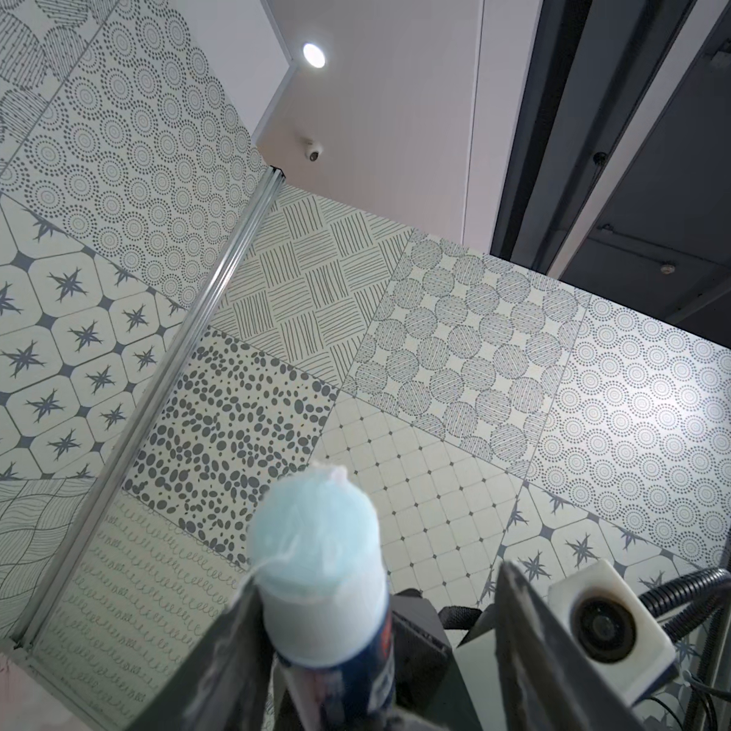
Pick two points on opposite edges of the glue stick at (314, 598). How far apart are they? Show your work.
Actual span: about 2.2 cm
Endpoints: (263, 610), (386, 583)
Span in the image = sqrt((386 - 263)^2 + (610 - 583)^2) = 126 px
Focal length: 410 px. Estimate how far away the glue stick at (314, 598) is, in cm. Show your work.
Depth = focal length * actual span / span in the image = 410 * 2.2 / 126 = 7.2 cm
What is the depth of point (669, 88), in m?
1.51
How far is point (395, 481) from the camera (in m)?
0.72
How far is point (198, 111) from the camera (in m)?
0.69
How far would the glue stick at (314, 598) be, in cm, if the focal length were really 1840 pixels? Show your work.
Depth = focal length * actual span / span in the image = 1840 * 2.2 / 126 = 32.1 cm
